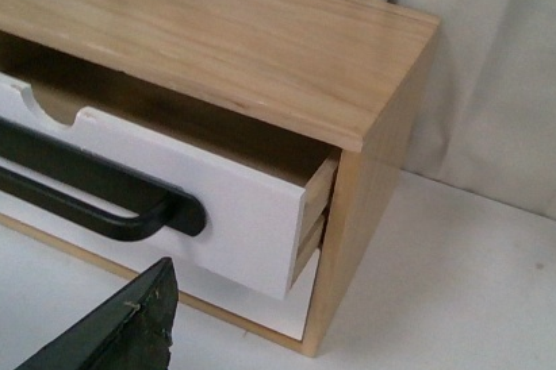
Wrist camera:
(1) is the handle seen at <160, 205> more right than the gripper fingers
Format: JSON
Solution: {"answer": false}
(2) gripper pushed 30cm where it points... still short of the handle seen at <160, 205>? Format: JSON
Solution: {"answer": false}
